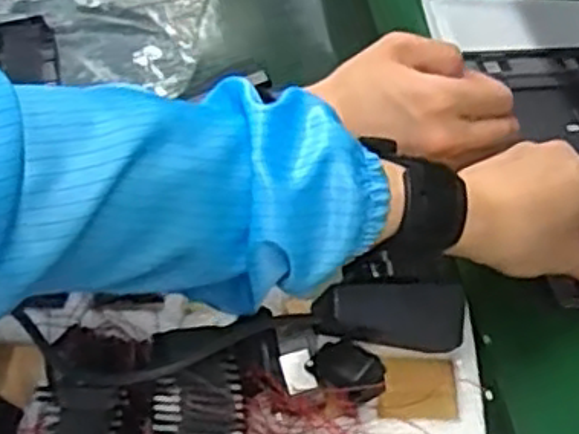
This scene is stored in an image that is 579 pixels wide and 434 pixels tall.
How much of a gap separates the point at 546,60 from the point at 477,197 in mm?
292

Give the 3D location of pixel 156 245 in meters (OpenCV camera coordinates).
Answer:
(-0.051, 0.011, 0.341)

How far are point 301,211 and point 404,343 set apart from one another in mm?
101

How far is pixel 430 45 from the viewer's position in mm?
515

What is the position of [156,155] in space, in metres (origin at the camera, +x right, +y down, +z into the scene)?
(-0.048, -0.022, 0.323)

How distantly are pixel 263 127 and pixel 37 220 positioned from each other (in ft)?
0.311

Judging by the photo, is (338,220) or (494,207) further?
(494,207)

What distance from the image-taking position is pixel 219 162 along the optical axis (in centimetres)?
33.9

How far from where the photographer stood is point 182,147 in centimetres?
33.0

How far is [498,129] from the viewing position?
20.06 inches

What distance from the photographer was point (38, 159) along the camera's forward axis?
0.303m

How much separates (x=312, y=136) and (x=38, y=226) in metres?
0.117

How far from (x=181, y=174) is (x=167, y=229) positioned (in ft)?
0.076

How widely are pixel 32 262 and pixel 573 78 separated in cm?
47.3

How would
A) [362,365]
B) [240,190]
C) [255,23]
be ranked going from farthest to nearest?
[255,23] > [362,365] > [240,190]

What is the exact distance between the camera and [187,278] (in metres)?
0.363

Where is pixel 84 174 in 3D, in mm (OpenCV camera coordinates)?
(-70, -14, 309)

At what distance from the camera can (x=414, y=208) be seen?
0.388m

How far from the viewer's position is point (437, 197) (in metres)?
0.395

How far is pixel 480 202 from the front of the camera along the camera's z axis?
0.414 metres

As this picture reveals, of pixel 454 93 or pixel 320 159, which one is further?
pixel 454 93

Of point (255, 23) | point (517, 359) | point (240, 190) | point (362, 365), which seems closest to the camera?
point (240, 190)

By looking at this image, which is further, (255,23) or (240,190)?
(255,23)
